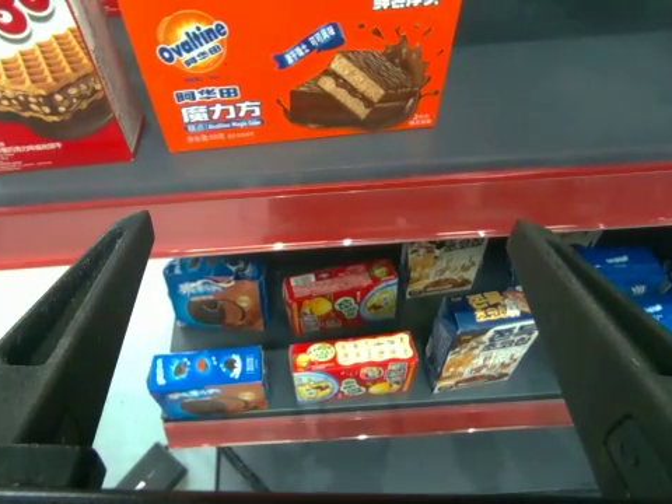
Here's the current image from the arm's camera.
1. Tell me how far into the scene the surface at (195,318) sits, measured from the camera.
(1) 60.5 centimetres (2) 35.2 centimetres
(1) 60.5 centimetres
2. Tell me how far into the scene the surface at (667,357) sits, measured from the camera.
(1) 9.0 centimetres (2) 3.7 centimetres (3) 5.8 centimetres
(1) 9.0 centimetres
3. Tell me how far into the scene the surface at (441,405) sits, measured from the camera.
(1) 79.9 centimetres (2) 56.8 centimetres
(2) 56.8 centimetres
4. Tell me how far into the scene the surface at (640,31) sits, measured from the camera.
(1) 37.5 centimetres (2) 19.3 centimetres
(1) 37.5 centimetres
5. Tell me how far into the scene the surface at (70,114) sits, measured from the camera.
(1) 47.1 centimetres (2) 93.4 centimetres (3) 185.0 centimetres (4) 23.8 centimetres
(4) 23.8 centimetres
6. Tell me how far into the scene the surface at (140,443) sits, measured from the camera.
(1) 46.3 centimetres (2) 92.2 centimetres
(2) 92.2 centimetres
